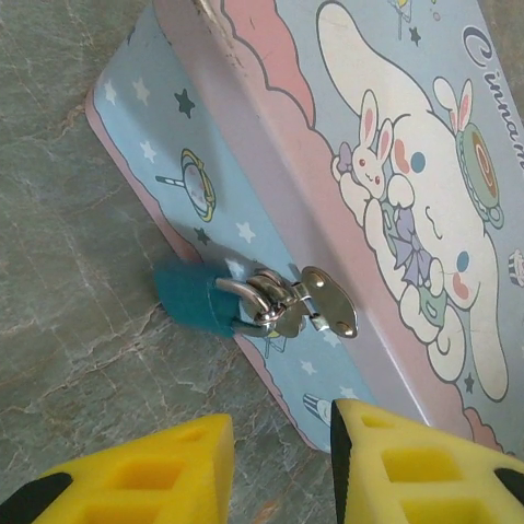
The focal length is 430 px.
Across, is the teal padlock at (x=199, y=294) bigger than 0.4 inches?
Yes.
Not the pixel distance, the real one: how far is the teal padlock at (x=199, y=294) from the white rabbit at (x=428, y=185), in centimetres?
7.5 centimetres.
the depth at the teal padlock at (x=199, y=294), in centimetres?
12.9 centimetres.
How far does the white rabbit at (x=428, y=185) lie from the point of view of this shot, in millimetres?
125 millimetres.
